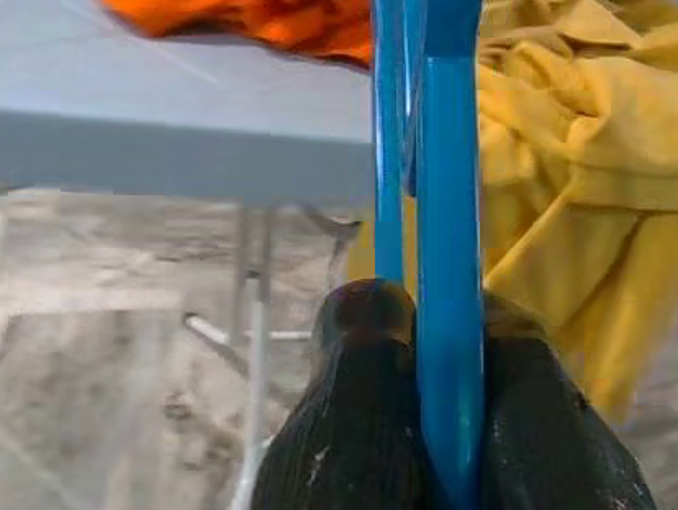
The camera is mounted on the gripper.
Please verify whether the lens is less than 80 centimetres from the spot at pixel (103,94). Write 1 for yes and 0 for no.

1

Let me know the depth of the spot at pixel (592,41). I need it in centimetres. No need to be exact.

Close to 42 centimetres.

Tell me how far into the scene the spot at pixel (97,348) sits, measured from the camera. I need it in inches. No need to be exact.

I'd estimate 46 inches.

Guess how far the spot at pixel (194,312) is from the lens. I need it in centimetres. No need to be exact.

Looks like 127 centimetres.

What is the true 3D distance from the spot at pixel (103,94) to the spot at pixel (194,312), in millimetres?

The distance is about 953 millimetres.

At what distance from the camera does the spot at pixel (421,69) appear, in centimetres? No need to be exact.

The depth is 8 centimetres.

